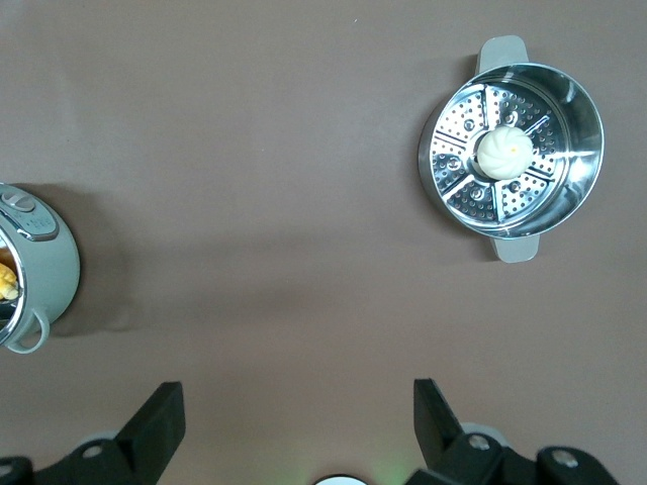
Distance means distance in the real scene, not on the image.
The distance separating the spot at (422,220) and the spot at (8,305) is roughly 63 cm.
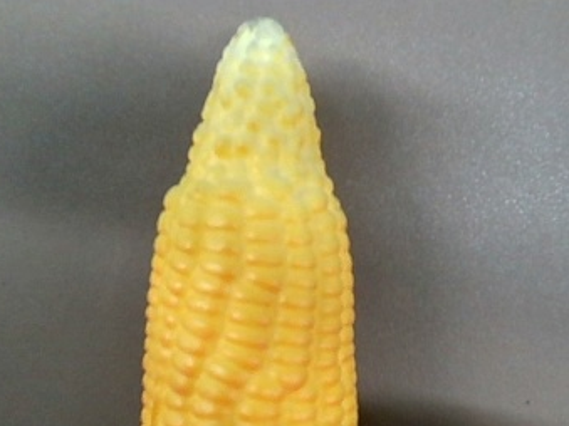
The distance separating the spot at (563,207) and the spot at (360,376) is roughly 6 cm.
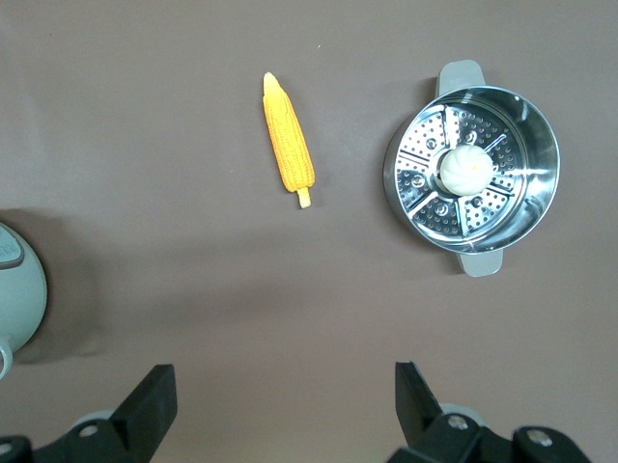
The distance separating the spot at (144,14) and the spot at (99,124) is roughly 18 cm.
